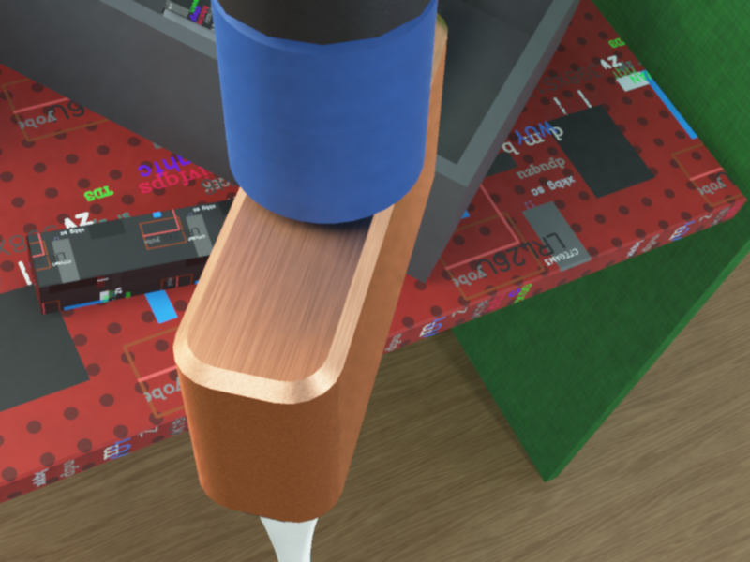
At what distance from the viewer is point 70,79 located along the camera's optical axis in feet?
2.774

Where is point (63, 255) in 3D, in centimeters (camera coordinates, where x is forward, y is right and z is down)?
(75.0, -20.6, -1.7)

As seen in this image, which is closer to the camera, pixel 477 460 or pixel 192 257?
pixel 192 257

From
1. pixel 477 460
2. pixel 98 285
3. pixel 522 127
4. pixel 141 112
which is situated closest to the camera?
pixel 98 285

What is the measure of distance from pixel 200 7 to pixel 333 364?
2.146 feet

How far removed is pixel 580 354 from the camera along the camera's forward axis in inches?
51.78

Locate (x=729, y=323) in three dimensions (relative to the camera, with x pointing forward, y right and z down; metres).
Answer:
(1.689, 0.529, 0.064)

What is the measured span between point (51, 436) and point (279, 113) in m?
0.543

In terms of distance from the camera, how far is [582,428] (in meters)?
1.363

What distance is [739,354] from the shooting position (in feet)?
5.452

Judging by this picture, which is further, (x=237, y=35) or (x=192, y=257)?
(x=192, y=257)

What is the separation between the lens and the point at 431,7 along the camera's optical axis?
0.224 m

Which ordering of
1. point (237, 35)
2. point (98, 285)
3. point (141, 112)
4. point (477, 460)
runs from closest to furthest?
1. point (237, 35)
2. point (98, 285)
3. point (141, 112)
4. point (477, 460)

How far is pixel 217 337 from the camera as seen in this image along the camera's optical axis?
23.7 cm

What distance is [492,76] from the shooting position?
96.2 centimetres

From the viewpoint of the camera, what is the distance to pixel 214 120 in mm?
806

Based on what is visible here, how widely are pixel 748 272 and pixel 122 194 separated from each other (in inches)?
47.06

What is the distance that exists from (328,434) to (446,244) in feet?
2.038

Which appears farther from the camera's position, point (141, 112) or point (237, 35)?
point (141, 112)

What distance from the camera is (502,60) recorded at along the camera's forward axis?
3.196 ft

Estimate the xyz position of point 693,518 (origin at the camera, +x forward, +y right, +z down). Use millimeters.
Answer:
(1504, 423, 316)

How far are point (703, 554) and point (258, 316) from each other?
136.5cm

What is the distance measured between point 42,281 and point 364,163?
1.776 feet
